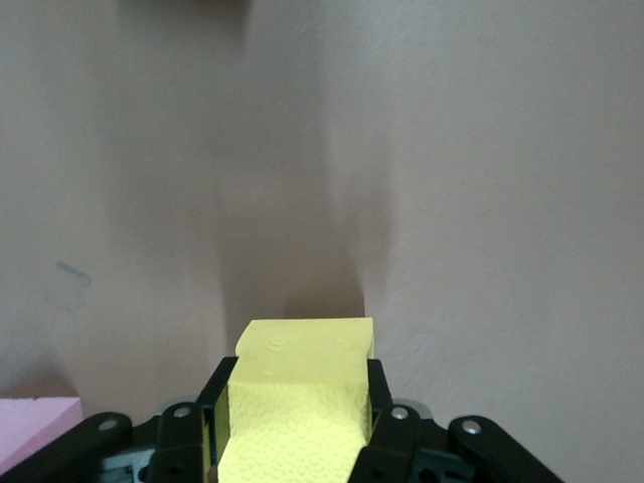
The spot at <70, 406> lies at roughly 21cm from the camera.
The spot at <540, 437> sits 21cm from the camera.
Measured in 3D, the distance from the spot at <70, 406> to the spot at <254, 37> is 21cm.
